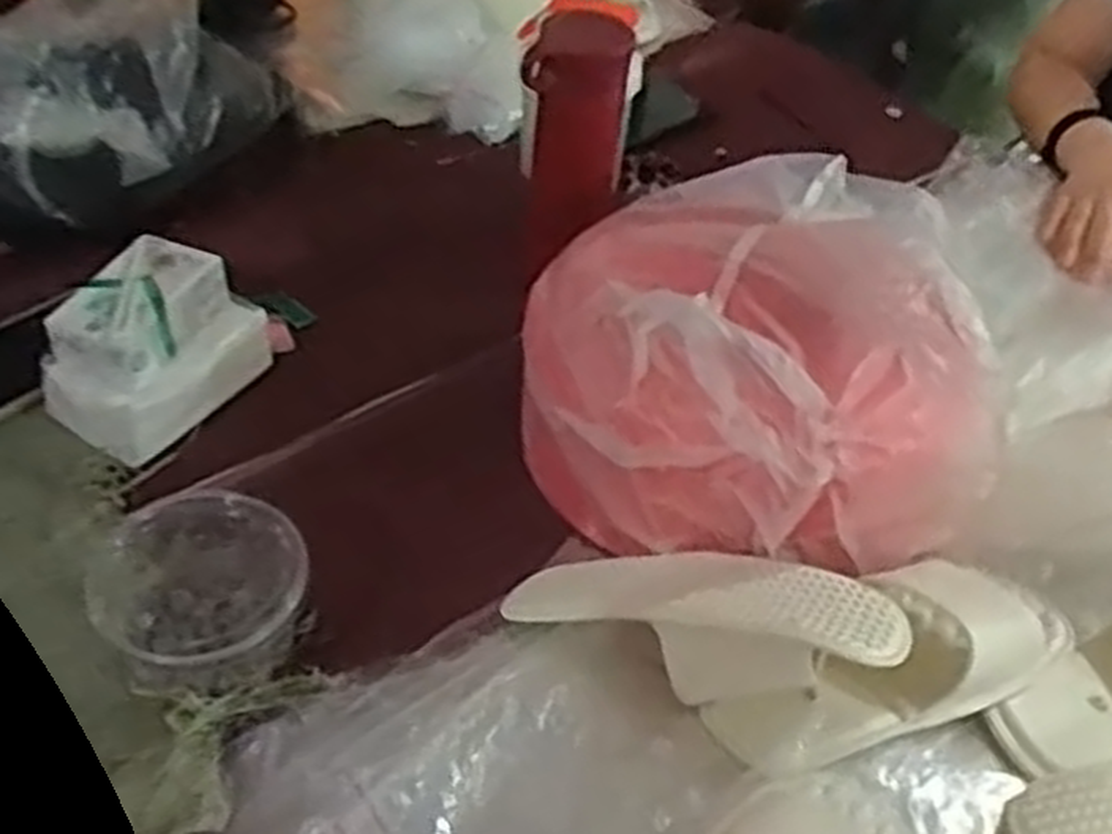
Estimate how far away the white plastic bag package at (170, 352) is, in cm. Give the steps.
Endpoints: (48, 414), (225, 269)
Physical span: about 15.7 cm
Apparent span = sqrt((225 - 48)^2 + (414 - 269)^2) = 229 px
Focal length: about 1160 px
Depth = focal length * physical span / apparent span = 1160 * 15.7 / 229 = 79.5 cm
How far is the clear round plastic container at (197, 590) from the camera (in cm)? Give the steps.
Endpoints: (83, 582), (309, 582)
Physical span: about 12.6 cm
Apparent span = 309 - 83 = 226 px
Depth = focal length * physical span / apparent span = 1160 * 12.6 / 226 = 64.7 cm
